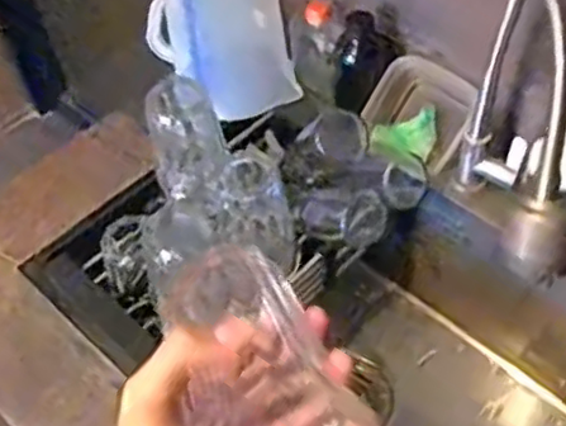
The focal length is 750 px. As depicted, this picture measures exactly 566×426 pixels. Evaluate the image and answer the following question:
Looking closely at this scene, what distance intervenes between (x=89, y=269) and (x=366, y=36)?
1.317 ft

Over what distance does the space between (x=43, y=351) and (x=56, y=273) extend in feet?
0.276

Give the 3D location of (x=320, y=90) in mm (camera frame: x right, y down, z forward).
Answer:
(48, -154, 950)

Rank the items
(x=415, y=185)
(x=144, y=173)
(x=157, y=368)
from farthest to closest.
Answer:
(x=144, y=173)
(x=415, y=185)
(x=157, y=368)

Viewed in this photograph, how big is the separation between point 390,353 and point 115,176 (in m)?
0.417

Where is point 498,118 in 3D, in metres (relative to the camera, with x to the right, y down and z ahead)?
(0.222, -0.097, 0.776)

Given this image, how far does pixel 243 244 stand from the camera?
798 mm

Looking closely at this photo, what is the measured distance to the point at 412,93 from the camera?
85.8 cm

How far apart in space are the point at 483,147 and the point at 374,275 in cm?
26.7

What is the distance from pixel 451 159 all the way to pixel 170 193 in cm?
30.6

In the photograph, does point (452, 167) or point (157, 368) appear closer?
point (157, 368)

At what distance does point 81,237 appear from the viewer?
2.750 feet

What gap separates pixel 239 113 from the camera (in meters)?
0.922

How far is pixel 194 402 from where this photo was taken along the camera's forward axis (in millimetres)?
321

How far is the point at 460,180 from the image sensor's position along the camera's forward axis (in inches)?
32.79

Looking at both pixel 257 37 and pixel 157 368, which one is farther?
pixel 257 37

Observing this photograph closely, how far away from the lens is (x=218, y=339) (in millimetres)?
316

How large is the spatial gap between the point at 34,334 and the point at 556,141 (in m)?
0.563

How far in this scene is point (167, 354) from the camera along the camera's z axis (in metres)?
0.319

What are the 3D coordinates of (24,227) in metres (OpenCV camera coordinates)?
(-0.281, 0.016, 0.818)

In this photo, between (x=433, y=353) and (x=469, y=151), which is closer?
(x=469, y=151)

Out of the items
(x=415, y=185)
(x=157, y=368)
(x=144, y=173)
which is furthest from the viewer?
(x=144, y=173)

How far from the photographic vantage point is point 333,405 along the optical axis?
0.348 meters
